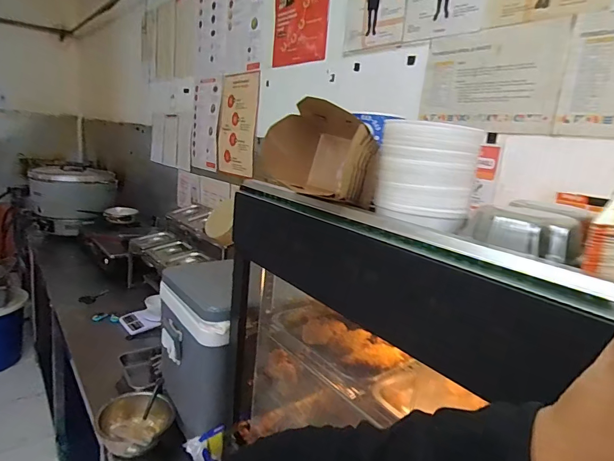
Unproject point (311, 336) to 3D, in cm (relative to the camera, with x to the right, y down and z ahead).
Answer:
(0.8, 18.4, 68.3)

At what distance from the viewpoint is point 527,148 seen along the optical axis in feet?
2.545

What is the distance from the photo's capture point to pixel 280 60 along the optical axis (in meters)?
1.404

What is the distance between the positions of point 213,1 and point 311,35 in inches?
30.31

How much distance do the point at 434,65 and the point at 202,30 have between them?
1.351 m

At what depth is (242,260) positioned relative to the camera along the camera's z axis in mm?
757

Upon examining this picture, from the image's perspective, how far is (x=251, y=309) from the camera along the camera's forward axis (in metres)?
0.807

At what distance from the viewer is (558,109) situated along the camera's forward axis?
74.2 cm

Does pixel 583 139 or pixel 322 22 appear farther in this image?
pixel 322 22

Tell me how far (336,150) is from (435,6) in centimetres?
56.7

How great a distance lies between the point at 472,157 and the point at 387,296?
0.207m

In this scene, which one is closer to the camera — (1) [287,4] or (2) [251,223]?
(2) [251,223]

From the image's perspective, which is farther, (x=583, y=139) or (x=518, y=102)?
(x=518, y=102)

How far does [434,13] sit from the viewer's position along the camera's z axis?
3.055ft

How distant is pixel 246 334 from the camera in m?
0.801

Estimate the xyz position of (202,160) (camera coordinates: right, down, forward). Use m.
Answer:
(-0.534, -0.357, 2.015)

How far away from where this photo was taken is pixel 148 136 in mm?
2675

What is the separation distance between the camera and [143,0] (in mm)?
2407

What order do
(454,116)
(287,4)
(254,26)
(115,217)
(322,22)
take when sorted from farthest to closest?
1. (115,217)
2. (254,26)
3. (287,4)
4. (322,22)
5. (454,116)

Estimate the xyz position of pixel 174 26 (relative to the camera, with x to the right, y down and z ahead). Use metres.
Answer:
(-0.714, -1.102, 2.133)

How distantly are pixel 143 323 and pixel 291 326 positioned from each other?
98.7cm

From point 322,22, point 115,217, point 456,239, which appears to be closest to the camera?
point 456,239

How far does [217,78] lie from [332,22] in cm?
75.7
